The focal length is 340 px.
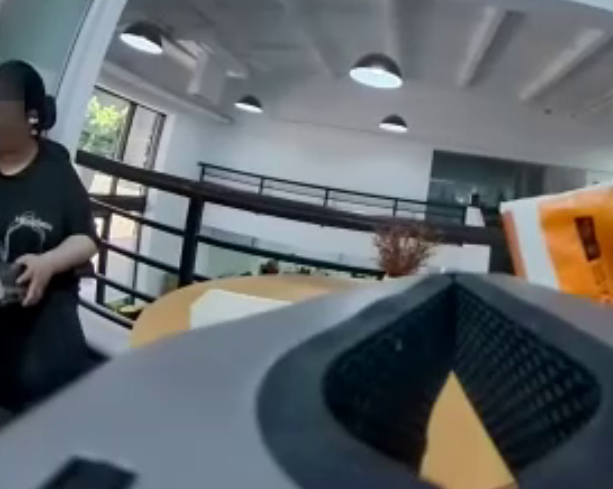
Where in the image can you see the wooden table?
[167, 310]

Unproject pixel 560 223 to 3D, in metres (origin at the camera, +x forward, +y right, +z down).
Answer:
(0.142, 0.123, -0.002)

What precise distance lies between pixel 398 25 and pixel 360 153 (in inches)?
88.76

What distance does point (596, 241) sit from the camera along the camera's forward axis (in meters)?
0.133

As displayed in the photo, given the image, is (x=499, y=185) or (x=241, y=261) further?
(x=241, y=261)

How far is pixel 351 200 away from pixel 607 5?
4.829 metres

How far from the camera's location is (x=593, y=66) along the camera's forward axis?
9.072 feet

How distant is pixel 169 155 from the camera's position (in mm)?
5514

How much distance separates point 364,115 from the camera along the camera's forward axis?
5113 millimetres

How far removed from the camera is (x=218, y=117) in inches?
212.48

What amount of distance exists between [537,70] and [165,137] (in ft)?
18.906

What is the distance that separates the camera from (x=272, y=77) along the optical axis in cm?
535.2

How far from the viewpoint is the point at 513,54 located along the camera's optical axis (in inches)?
129.90

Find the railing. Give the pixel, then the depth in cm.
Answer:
(243, 200), 135.7 cm

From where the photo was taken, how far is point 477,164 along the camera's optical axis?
15.967 feet

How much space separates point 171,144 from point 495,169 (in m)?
5.207

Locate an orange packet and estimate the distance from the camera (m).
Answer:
[589,238], 0.135 m

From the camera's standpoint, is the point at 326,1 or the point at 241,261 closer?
the point at 326,1

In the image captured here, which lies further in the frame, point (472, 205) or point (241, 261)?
point (241, 261)

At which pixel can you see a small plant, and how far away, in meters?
[398, 247], 0.963 meters

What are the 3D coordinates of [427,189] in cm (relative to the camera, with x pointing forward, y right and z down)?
(516.9, 186.9, -80.5)
